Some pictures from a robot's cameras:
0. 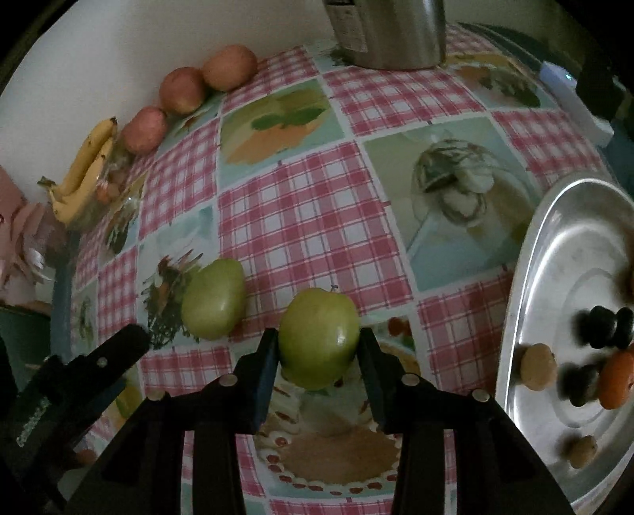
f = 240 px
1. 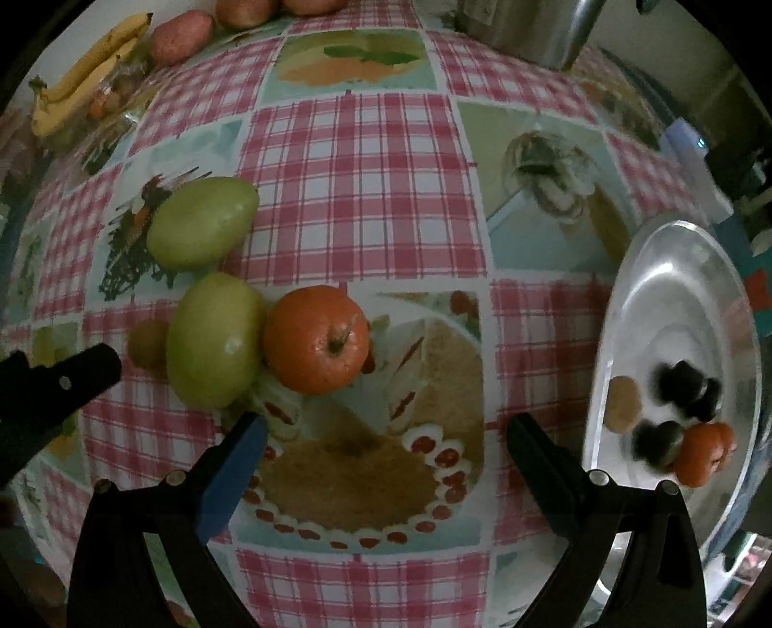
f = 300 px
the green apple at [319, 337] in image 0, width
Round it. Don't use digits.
Four centimetres
